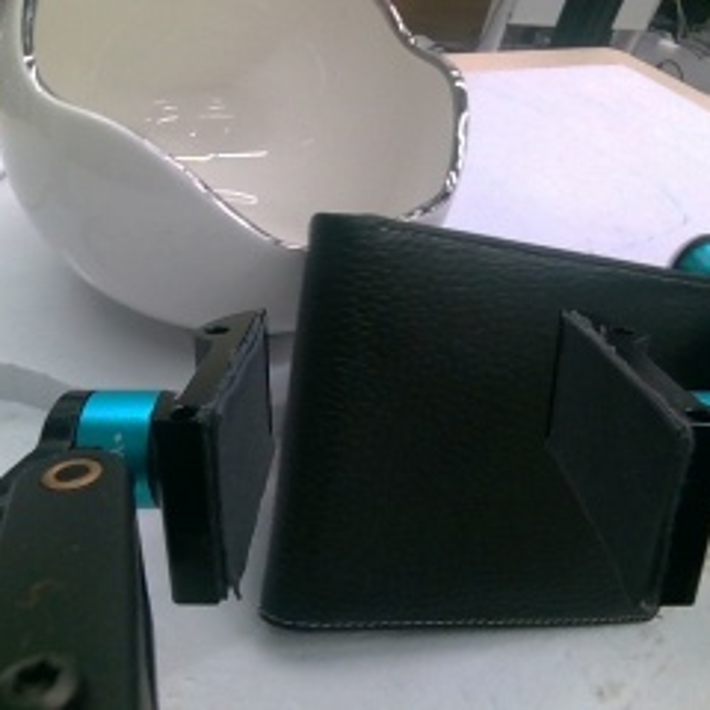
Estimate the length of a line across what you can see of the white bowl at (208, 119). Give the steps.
True size ≈ 12.6 cm
Opposite edges: (7, 165), (460, 165)
Size in pixels = 460 − 7 = 453 px
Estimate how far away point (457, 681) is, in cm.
16.1
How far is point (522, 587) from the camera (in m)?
0.17
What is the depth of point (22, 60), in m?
0.14
